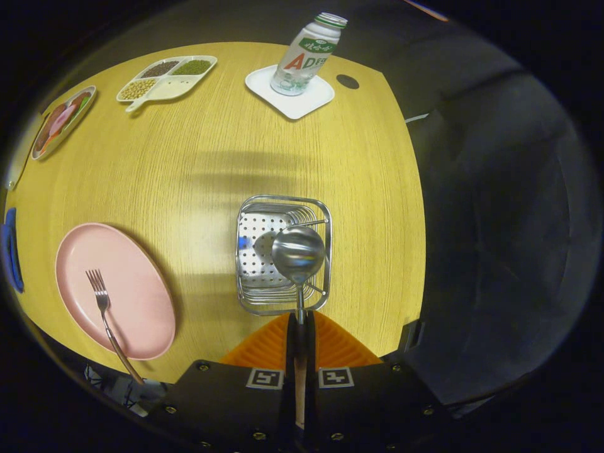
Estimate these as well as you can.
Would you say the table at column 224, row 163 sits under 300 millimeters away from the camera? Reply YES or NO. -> YES.
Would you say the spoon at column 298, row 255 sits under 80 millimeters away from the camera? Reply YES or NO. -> NO.
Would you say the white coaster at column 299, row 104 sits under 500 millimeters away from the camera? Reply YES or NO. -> YES.
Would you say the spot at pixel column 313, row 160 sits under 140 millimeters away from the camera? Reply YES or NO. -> NO.
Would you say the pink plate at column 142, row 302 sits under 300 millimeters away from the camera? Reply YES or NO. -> YES.
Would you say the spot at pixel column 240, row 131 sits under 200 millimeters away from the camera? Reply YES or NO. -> NO.
